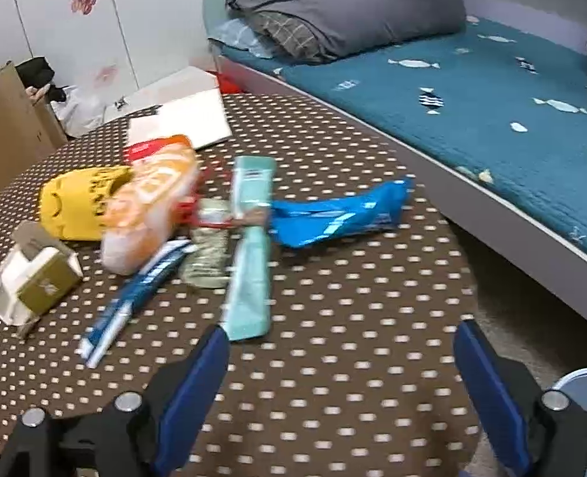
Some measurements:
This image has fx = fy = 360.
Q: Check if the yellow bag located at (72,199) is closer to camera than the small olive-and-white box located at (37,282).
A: No.
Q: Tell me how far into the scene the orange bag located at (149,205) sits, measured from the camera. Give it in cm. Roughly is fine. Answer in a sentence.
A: The estimated depth of the orange bag located at (149,205) from the camera is 21 cm.
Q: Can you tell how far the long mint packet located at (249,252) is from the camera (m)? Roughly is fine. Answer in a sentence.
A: Relative to the camera, the long mint packet located at (249,252) sits at a depth of 0.21 m.
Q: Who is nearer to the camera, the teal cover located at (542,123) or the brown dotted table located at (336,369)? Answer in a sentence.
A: In the depth comparison of the teal cover located at (542,123) and the brown dotted table located at (336,369), the closer one is the brown dotted table.
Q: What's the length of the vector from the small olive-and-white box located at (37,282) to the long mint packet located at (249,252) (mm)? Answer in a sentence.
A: Measured in 3D, the distance from the small olive-and-white box located at (37,282) to the long mint packet located at (249,252) is 157 mm.
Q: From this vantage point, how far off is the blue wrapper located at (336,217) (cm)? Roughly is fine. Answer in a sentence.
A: From the viewpoint of this photo, the blue wrapper located at (336,217) is 21 cm away.
